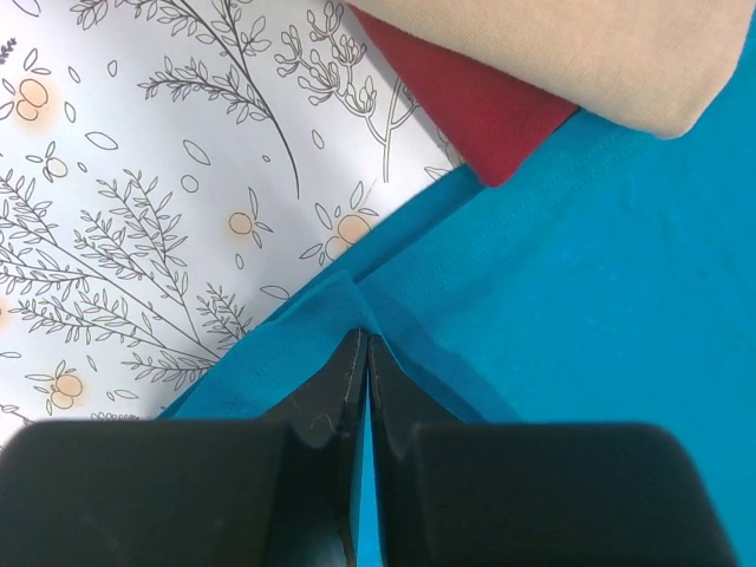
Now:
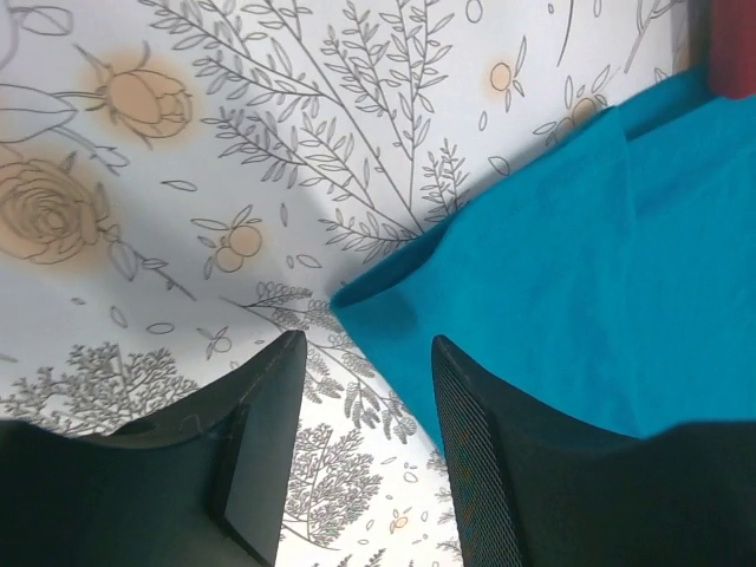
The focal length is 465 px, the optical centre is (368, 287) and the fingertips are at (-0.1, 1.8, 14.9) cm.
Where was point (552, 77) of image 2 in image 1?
[297, 209]
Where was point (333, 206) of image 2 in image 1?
[129, 351]
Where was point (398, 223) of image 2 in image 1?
[193, 355]
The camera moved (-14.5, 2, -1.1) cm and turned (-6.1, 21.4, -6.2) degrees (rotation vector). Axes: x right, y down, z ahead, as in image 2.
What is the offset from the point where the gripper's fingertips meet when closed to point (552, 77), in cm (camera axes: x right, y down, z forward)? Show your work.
Match in image 1: (297, 209)
Lens distortion: small
Corrected for the turn = (297, 209) rotated by (6.1, -21.4, 6.2) degrees = (108, 123)
Disparity in x = 108 − 552 = -444 px
Pixels from centre = 108 − 368 = -260 px
Depth = (focal length × move right − pixels from centre × move ahead) ÷ disparity = (465 × (-14.5) − (-260) × (-1.1)) ÷ (-444) = (-6742.5 − 286) ÷ (-444) = -7028.5 ÷ (-444) = 15.8 cm
Right of the camera = (x − centre x) × depth ÷ focal length = (552 − 368) × 15.8 ÷ 465 = 6.3 cm
Down from the camera = (y − centre y) × depth ÷ focal length = (77 − 287) × 15.8 ÷ 465 = -7.1 cm
Offset = (right, down, depth) − fingertips = (6.3, -7.1, 15.8) − (-0.1, 1.8, 14.9) = (6.4, -8.9, 0.9) cm
Would the fingertips close on that exact spot? no
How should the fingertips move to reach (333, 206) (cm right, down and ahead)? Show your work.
Match in image 1: (129, 351)
Lens distortion: small
Corrected for the turn = (129, 351) rotated by (6.1, -21.4, 6.2) degrees = (-161, 267)
Disparity in x = -161 − 333 = -494 px
Pixels from centre = -161 − 368 = -529 px
Depth = (focal length × move right − pixels from centre × move ahead) ÷ disparity = (465 × (-14.5) − (-529) × (-1.1)) ÷ (-494) = (-6742.5 − 581.9) ÷ (-494) = -7324.4 ÷ (-494) = 14.8 cm
Right of the camera = (x − centre x) × depth ÷ focal length = (333 − 368) × 14.8 ÷ 465 = -1.1 cm
Down from the camera = (y − centre y) × depth ÷ focal length = (206 − 287) × 14.8 ÷ 465 = -2.6 cm
Offset = (right, down, depth) − fingertips = (-1.1, -2.6, 14.8) − (-0.1, 1.8, 14.9) = (-1.0, -4.4, -0.1) cm
Would the fingertips close on that exact spot? no
